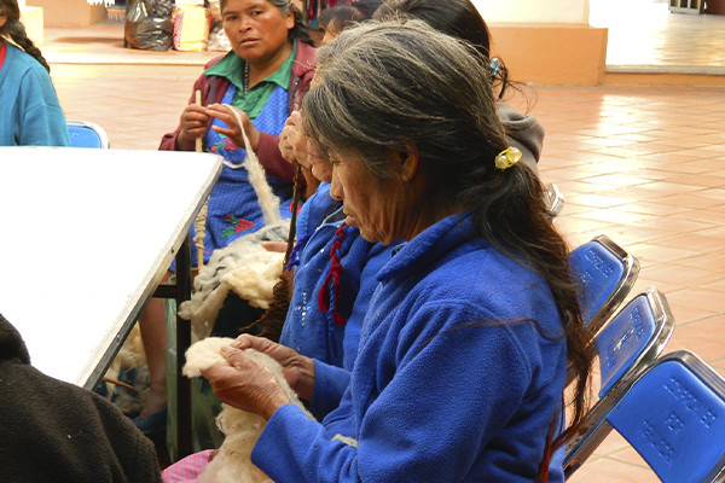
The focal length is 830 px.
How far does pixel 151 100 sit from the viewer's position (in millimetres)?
7688

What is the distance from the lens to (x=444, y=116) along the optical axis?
3.66 feet

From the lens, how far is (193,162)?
2398 mm

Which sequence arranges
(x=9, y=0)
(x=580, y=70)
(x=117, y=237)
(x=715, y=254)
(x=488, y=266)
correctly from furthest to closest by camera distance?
(x=580, y=70), (x=715, y=254), (x=9, y=0), (x=117, y=237), (x=488, y=266)

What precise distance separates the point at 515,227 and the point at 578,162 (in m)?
4.97

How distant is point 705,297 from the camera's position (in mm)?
3463

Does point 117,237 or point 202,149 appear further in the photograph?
point 202,149

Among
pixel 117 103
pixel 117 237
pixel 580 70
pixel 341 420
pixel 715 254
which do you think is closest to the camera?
pixel 341 420

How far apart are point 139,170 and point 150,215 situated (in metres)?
0.48

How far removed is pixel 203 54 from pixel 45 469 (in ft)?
34.2

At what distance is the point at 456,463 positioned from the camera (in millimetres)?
1010

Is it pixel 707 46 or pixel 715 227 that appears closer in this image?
pixel 715 227

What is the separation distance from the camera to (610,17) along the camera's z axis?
1638cm

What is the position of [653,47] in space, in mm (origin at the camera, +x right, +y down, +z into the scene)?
(3991, -2663, 11438)

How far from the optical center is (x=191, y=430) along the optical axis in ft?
7.57

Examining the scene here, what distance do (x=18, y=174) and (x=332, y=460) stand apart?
1460 millimetres

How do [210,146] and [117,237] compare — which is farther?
[210,146]

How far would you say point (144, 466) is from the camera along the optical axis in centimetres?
79

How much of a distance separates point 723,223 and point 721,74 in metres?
5.58

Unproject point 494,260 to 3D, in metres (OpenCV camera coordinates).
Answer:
(0.18, 0.02, 1.10)

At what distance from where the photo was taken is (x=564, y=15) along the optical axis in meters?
8.74

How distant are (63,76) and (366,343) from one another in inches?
333

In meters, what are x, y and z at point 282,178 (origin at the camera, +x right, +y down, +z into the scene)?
(-0.26, -0.21, 2.72)
